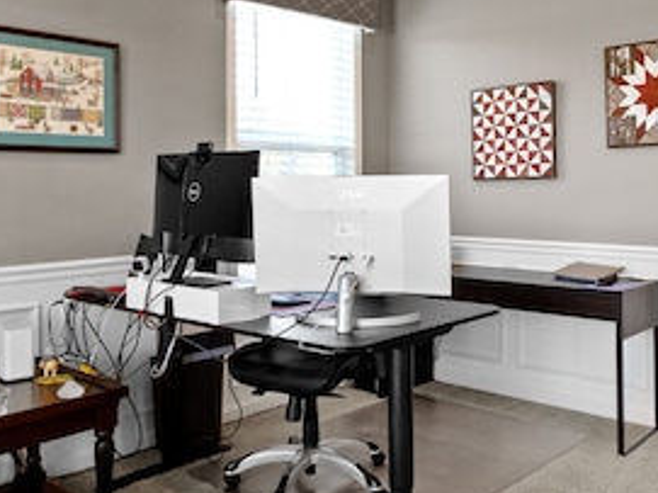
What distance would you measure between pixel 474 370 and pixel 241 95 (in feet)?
6.78

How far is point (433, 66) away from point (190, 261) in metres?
2.30

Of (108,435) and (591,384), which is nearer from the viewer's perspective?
(108,435)

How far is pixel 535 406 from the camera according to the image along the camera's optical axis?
4073 millimetres

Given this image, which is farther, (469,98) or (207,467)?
(469,98)

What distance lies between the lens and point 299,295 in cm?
299

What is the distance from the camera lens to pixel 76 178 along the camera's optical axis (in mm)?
3392

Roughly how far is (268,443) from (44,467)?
935 mm

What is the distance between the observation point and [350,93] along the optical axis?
4.60m

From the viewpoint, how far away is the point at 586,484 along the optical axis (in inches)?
120

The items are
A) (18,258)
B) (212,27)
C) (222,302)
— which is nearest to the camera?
(222,302)

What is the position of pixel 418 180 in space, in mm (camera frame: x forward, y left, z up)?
(2446, -303, 219)

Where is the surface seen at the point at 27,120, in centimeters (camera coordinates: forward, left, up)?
(322, 122, 53)

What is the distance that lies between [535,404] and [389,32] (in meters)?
2.44

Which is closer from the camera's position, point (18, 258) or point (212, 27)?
point (18, 258)

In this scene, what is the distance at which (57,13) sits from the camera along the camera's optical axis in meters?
3.28

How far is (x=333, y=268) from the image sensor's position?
250cm

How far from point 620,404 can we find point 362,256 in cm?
155

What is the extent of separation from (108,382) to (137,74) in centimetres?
146

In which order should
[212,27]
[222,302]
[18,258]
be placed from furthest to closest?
[212,27] → [18,258] → [222,302]

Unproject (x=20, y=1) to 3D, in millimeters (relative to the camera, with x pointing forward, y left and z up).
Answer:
(3168, 1242, 1011)

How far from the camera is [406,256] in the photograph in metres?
2.45

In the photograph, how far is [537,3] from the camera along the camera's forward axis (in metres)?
3.99
